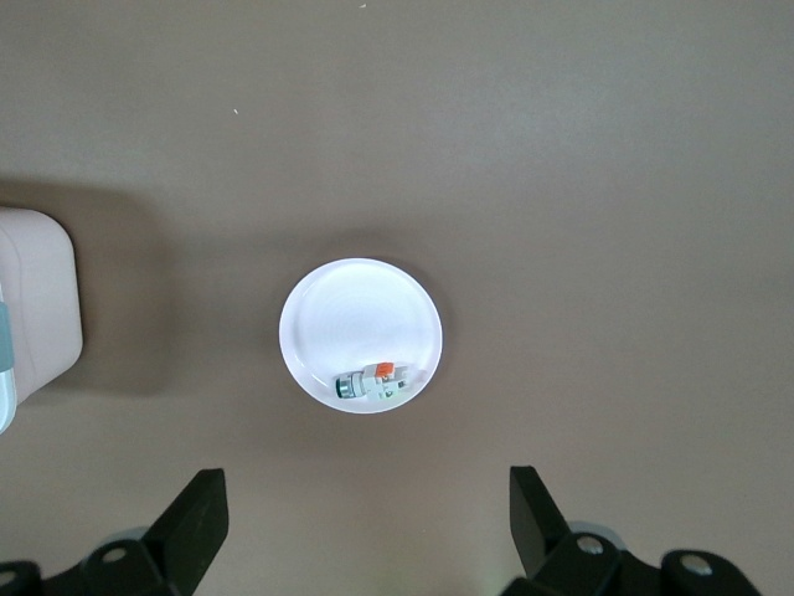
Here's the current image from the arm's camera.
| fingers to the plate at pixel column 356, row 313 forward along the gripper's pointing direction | 38.5 cm |
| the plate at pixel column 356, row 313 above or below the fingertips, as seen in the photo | Above |
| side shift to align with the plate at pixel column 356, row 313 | Left: 3.5 cm |
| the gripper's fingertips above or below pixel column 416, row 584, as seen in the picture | Above |
